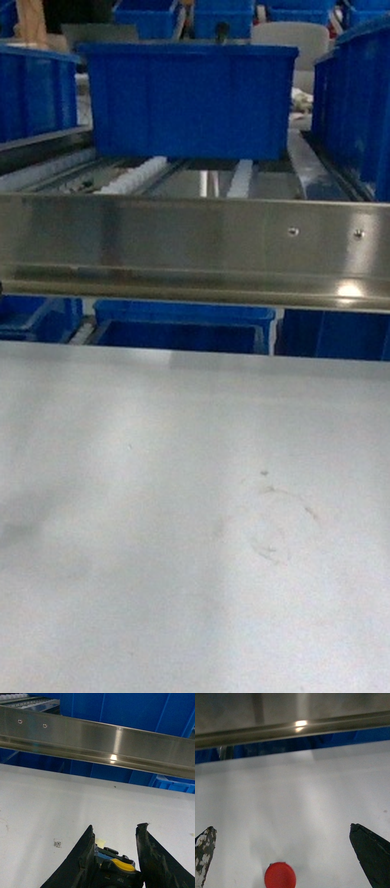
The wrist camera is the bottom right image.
### Vertically, in the tool's frame, how far is it from the tool tip's line to the round red-capped push button at (x=279, y=876)?
112 millimeters down

### How far is the round red-capped push button at (x=279, y=876) beyond where the jaws currently end, along the gripper axis?
42 millimeters

